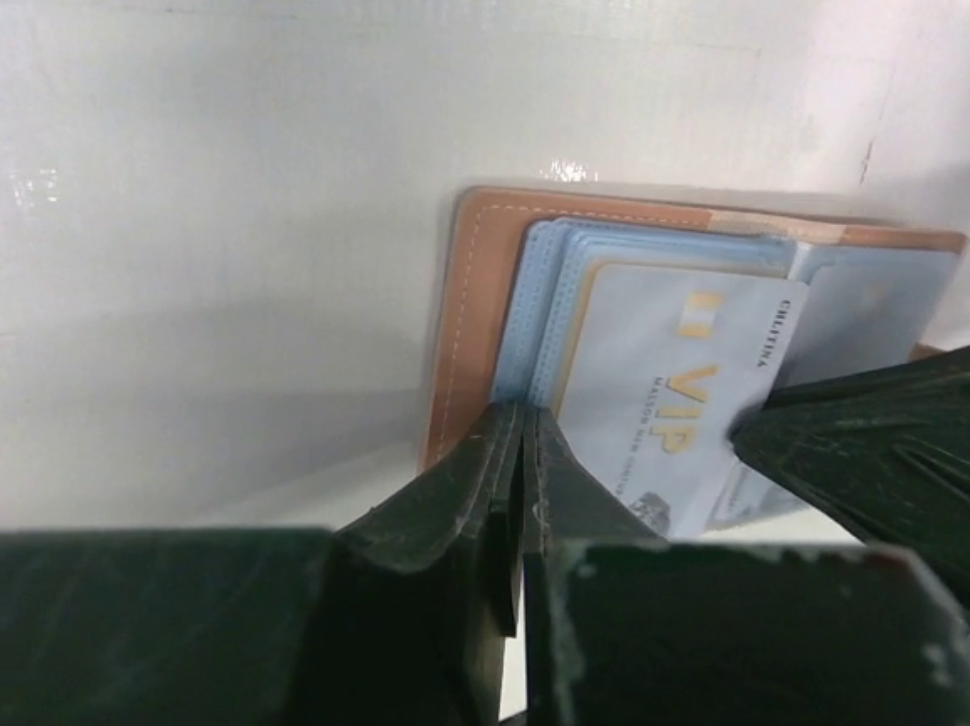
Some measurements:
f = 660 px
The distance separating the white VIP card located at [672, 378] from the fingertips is 37 mm.
